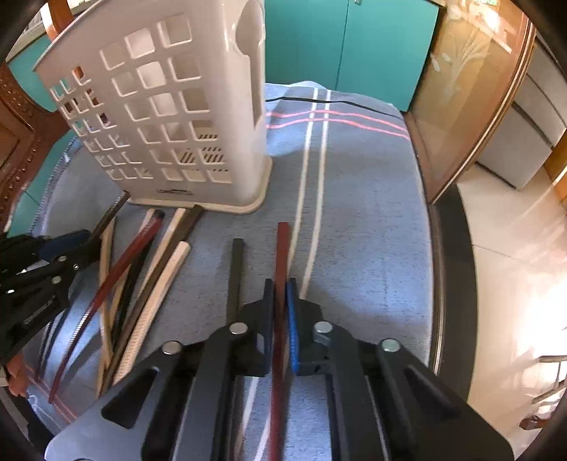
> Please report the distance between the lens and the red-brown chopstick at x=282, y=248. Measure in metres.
About 0.13 m
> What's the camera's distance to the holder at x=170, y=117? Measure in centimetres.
About 8 cm
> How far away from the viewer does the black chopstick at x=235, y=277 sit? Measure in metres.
About 0.13 m
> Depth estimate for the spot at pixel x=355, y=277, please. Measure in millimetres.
About 120 mm
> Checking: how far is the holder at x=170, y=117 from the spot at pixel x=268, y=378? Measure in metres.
About 0.14 m
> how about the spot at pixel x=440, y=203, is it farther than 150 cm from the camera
No
